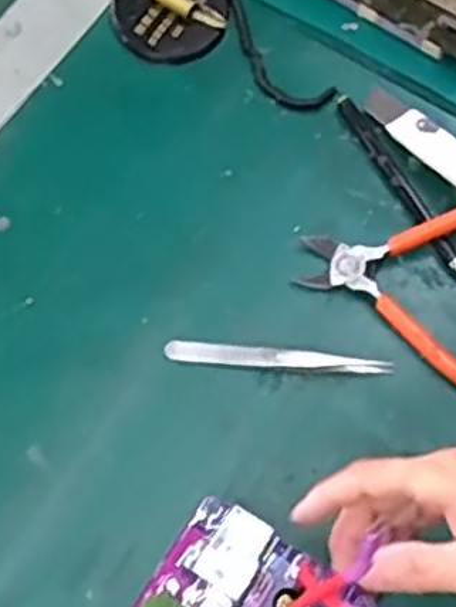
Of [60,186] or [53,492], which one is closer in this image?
[53,492]

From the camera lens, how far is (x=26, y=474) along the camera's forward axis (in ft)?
1.509

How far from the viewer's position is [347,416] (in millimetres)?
464

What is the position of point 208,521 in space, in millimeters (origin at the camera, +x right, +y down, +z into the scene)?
(-8, 89, 386)

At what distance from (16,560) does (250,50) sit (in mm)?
310

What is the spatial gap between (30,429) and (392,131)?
25.5cm

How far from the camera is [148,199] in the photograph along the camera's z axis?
1.708 feet

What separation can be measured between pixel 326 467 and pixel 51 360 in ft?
0.488

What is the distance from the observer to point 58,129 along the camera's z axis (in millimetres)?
534

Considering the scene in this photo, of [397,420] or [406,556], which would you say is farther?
[397,420]

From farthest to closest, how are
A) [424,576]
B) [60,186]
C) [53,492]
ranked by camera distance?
[60,186] > [53,492] > [424,576]

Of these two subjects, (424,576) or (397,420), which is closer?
(424,576)

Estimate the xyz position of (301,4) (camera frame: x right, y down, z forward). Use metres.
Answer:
(0.045, -0.183, 0.562)

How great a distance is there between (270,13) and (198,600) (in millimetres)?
352

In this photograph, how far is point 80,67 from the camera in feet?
1.789

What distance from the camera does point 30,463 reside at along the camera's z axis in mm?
462

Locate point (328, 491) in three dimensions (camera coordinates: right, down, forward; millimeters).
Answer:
(41, 75, 372)

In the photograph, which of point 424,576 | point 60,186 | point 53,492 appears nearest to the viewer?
point 424,576

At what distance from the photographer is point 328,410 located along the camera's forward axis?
46.6cm

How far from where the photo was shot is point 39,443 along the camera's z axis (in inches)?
18.33

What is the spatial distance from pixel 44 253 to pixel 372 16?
239 millimetres

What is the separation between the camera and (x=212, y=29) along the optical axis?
1.805 ft

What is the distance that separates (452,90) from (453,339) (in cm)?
15.3
